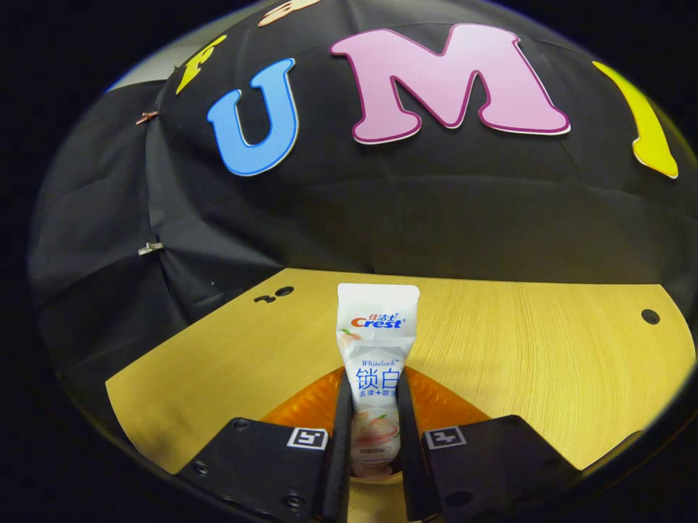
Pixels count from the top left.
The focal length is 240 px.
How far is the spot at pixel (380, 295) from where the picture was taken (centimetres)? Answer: 13.9 centimetres
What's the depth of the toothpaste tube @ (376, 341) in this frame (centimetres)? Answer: 12.4 centimetres
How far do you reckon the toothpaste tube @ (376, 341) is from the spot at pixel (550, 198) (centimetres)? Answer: 39.3 centimetres
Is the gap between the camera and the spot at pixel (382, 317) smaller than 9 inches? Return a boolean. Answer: true
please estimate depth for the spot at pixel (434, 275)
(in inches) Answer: 19.4 inches
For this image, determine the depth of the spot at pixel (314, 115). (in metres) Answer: 0.385 metres
